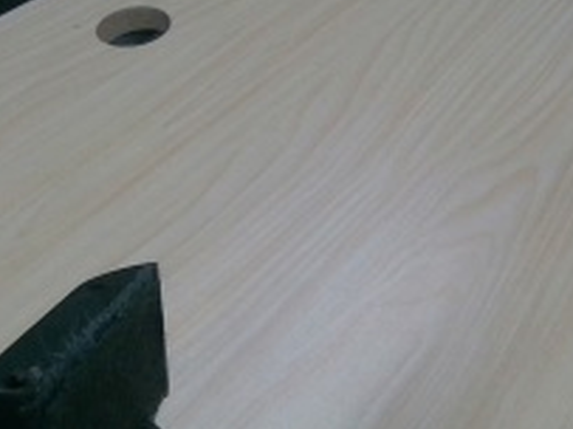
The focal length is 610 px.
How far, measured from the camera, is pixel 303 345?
0.26 m

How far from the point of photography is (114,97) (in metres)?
0.39

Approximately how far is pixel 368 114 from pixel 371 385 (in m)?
0.17

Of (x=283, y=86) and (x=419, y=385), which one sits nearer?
(x=419, y=385)

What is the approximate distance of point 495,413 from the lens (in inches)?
9.29

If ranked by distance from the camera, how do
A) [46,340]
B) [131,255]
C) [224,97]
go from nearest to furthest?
[46,340] < [131,255] < [224,97]

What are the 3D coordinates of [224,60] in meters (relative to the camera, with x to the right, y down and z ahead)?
(-0.038, -0.098, 0.406)

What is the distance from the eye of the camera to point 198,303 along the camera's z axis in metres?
0.28

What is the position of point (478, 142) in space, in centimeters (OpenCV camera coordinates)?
(10.9, -4.1, 34.2)

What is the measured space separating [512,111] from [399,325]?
0.17 m

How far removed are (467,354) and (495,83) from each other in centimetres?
19.5

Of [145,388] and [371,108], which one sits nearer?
[145,388]

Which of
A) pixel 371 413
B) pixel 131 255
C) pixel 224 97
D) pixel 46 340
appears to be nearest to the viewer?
pixel 46 340

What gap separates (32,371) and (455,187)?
0.920 ft

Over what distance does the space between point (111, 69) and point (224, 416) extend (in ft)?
0.82

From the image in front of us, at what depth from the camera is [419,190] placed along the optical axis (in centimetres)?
32.0

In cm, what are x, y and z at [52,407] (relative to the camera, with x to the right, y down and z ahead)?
(-2.5, 2.0, 6.6)

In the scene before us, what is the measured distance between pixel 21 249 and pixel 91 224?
3.4 centimetres

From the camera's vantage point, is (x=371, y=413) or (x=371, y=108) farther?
(x=371, y=108)

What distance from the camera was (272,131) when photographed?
35.8 centimetres

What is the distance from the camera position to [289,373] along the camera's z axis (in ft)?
0.84

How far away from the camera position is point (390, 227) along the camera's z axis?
1.000 ft

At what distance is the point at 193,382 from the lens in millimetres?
256
